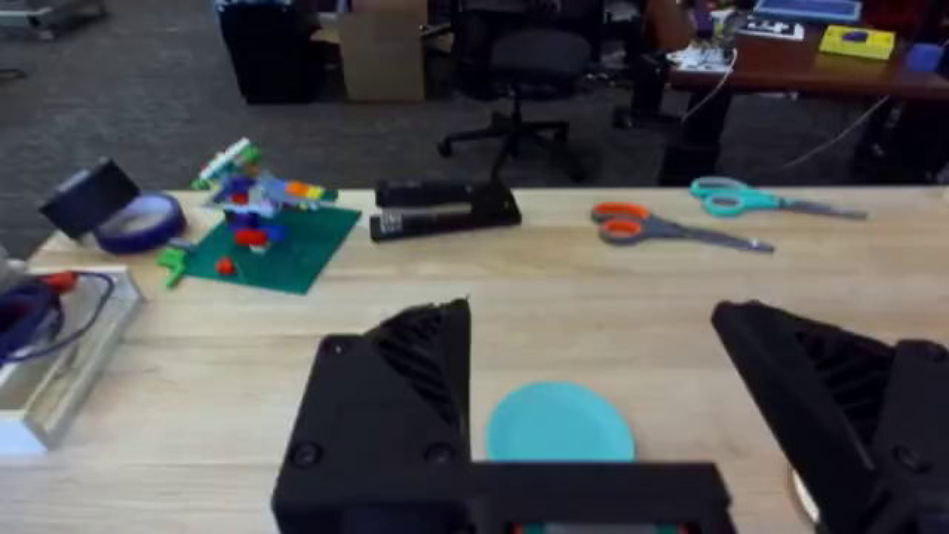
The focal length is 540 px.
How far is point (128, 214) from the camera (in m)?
0.65
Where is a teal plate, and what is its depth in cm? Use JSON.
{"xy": [562, 423], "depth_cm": 44.2}
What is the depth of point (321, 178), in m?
2.55
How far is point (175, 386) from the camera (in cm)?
47.8
